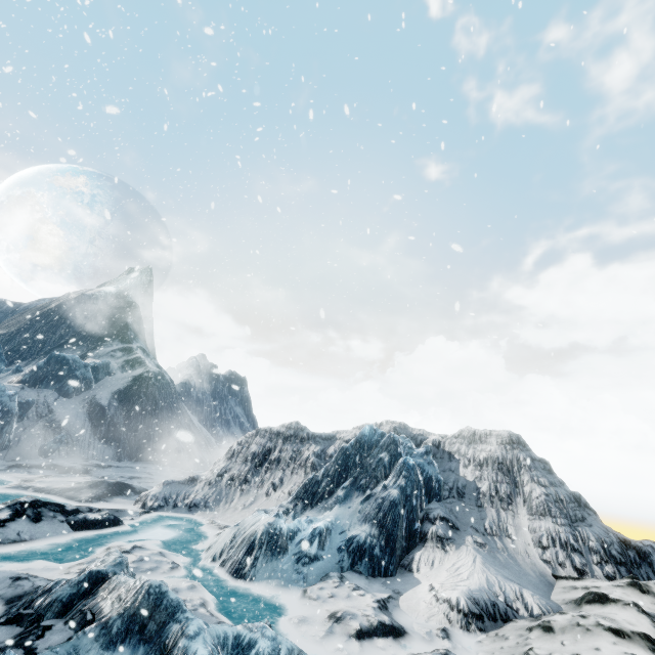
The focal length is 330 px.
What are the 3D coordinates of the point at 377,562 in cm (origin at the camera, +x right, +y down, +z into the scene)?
(162, 768, 1071)

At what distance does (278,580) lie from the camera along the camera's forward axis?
9250mm

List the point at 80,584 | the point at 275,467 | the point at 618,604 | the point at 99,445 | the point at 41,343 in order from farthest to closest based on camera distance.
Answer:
the point at 41,343 > the point at 99,445 > the point at 275,467 > the point at 618,604 > the point at 80,584

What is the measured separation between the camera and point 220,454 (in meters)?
48.8

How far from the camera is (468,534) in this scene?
12.0 meters

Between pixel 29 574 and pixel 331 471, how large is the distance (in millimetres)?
10613

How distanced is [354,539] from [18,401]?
34.4 meters

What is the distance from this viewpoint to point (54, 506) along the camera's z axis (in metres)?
12.1

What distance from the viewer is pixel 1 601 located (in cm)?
668

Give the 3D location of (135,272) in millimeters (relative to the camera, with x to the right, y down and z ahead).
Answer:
(-38342, -10940, 65438)

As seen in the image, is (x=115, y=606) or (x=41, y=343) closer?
(x=115, y=606)

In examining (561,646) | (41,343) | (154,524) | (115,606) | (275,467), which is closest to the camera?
(115,606)

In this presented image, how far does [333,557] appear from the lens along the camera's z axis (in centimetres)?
1070

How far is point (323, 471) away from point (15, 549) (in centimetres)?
1077

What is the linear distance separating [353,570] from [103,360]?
137 feet

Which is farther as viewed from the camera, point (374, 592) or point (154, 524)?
point (154, 524)

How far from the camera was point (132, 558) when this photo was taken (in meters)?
9.40

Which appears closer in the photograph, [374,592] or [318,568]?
[374,592]

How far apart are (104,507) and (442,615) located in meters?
15.4

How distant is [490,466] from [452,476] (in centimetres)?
177

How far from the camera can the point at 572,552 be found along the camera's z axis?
11008 mm

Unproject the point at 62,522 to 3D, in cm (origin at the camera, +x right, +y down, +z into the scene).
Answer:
(-930, 685, 1151)

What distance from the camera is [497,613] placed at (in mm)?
8320
